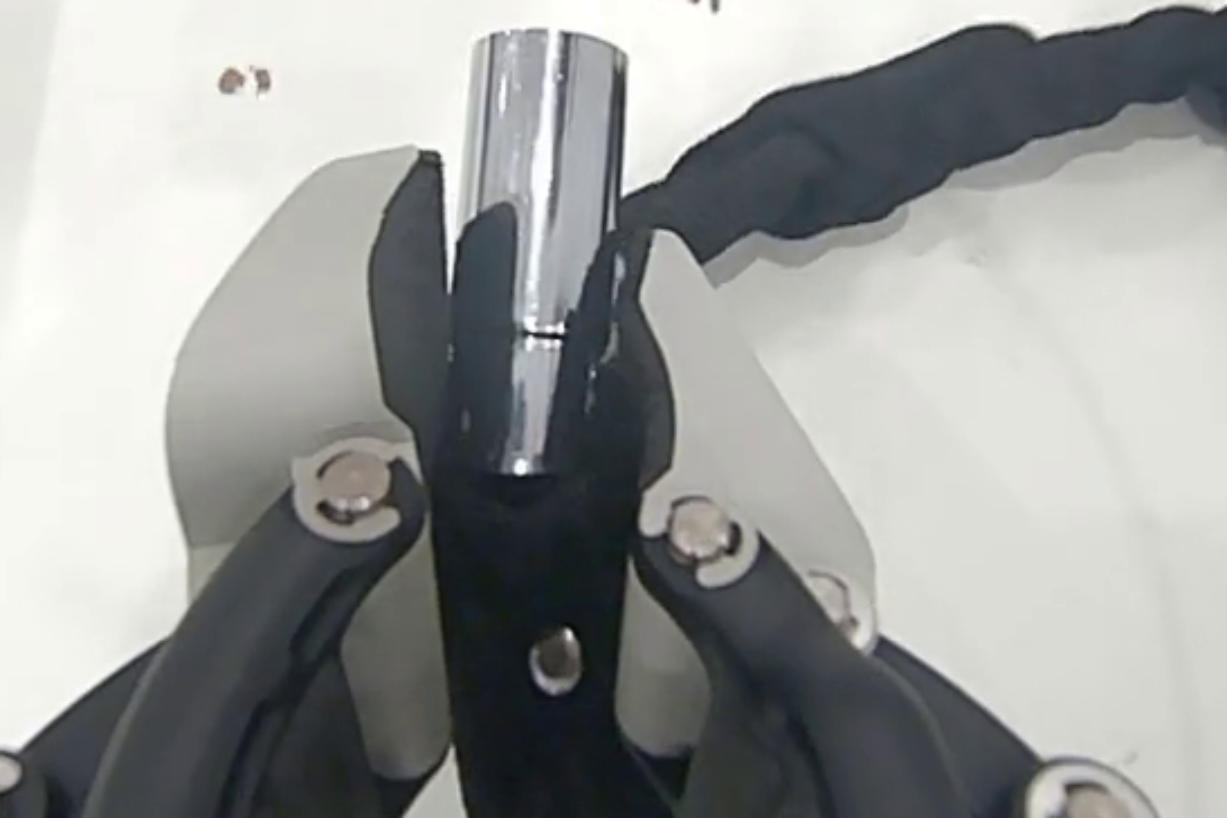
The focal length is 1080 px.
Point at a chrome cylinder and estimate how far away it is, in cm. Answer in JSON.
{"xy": [535, 174], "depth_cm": 12.6}
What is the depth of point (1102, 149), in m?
0.18
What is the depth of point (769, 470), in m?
0.10
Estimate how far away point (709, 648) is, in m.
0.08
